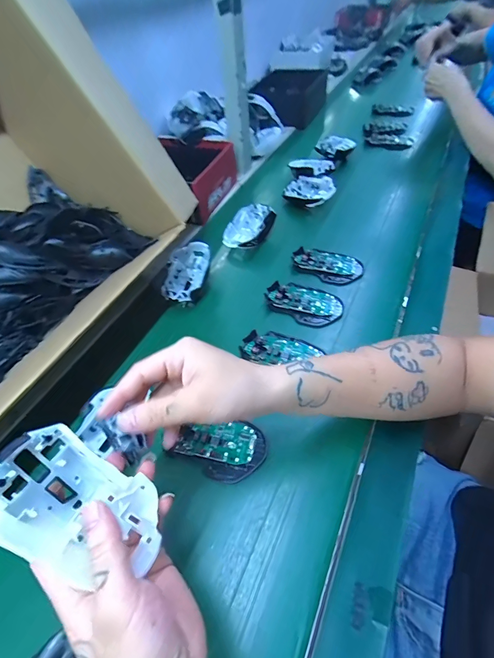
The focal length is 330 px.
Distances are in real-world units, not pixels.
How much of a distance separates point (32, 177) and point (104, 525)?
1.741ft

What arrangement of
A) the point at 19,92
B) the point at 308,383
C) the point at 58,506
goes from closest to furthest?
1. the point at 58,506
2. the point at 308,383
3. the point at 19,92

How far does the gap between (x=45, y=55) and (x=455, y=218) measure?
69.1 centimetres

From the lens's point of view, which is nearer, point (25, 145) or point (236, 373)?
point (236, 373)

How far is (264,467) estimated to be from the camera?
360 mm

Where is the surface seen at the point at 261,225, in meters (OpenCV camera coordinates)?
(0.027, -0.184, 0.580)

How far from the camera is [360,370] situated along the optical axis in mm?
297

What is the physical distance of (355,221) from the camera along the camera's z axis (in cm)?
68.0

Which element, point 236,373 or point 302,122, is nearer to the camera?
point 236,373

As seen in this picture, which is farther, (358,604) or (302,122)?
(302,122)

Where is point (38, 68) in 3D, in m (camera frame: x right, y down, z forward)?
(-0.248, -0.310, 0.389)

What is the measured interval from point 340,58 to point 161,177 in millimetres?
1023

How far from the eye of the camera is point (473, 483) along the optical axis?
0.482 metres

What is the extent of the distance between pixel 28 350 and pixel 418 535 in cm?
56.1

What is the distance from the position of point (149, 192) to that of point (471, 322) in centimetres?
81.6

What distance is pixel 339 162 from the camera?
2.536 feet

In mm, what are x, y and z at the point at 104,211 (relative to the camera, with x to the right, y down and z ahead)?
(-220, -180, 504)

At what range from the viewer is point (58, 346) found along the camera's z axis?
0.467 metres

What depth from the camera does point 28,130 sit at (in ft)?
1.537

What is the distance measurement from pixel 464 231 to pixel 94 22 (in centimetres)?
102.8

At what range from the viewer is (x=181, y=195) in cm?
61.3

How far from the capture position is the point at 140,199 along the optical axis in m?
0.462

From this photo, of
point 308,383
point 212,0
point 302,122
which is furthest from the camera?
point 302,122
